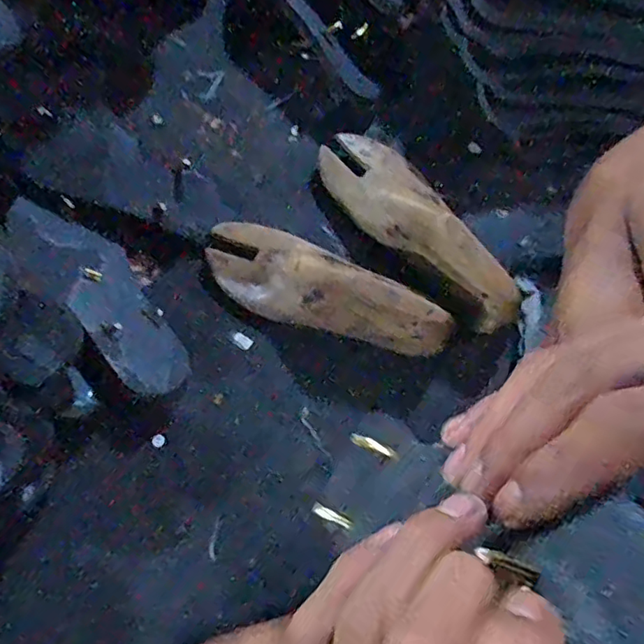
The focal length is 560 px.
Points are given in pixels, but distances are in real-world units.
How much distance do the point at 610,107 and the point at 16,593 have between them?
676 millimetres

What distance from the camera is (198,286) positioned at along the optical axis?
53.3 centimetres

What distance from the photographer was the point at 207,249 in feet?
1.739

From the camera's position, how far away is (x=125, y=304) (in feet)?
1.680

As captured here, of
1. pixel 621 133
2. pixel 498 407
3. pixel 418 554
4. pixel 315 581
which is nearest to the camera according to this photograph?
pixel 418 554

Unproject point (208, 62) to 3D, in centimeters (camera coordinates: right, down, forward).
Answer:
(-11.6, -26.5, 56.8)

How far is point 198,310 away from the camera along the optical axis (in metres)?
0.533

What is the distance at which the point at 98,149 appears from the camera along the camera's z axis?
0.530m

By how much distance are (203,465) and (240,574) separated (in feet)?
0.326

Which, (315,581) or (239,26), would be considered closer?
(315,581)

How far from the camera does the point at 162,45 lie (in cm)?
55.4

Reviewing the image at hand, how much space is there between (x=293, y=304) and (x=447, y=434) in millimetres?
293

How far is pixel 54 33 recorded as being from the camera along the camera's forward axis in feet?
1.661

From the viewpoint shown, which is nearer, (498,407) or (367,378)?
(498,407)

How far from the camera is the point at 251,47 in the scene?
0.562m

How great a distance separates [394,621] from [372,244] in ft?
1.412

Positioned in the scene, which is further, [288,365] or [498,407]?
[288,365]

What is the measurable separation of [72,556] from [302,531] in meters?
0.194

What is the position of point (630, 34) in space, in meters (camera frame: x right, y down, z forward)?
(0.271, -0.253, 0.489)

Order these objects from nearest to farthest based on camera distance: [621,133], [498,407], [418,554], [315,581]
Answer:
1. [418,554]
2. [498,407]
3. [315,581]
4. [621,133]

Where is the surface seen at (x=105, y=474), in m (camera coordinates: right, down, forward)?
(-0.192, 0.135, 0.491)

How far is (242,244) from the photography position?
1.721 ft

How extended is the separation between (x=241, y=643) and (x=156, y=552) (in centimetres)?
10.5
